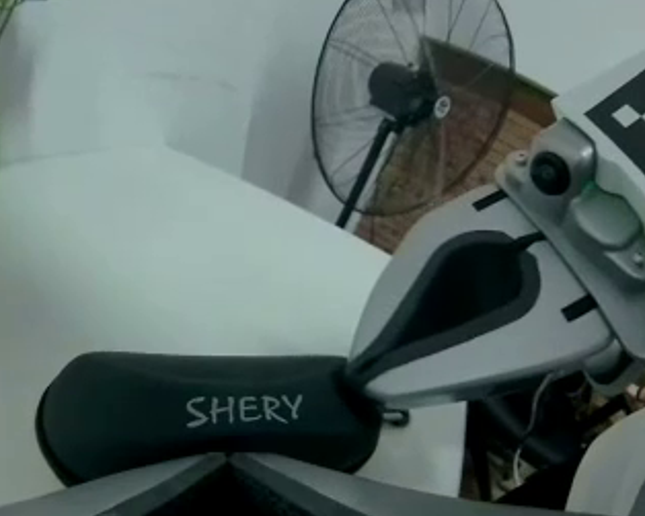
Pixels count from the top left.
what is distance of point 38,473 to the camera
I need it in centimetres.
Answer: 7.7 centimetres.
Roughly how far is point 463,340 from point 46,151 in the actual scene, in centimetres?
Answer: 52.3 centimetres.
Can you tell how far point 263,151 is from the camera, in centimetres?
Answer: 92.4 centimetres.
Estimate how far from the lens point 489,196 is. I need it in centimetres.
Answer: 15.4 centimetres.
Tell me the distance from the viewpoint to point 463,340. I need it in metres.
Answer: 0.122 metres.
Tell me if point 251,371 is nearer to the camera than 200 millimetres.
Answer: Yes.
